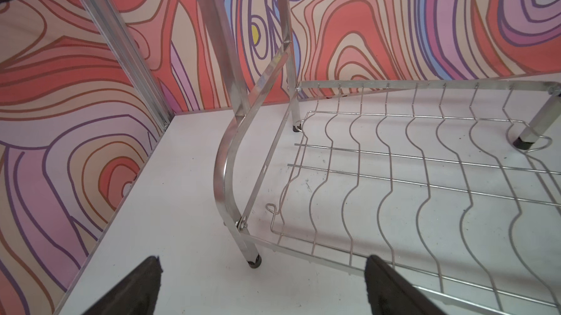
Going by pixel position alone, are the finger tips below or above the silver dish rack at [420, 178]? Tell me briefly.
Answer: The finger tips appear below the silver dish rack at [420, 178] in the shot.
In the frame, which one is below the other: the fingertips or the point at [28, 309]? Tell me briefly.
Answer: In the frame, the point at [28, 309] is below the fingertips.
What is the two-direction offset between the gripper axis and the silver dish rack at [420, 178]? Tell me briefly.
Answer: It's 214 mm right and 70 mm down.
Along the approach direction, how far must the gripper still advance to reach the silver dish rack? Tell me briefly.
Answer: About 170 mm along the axis.
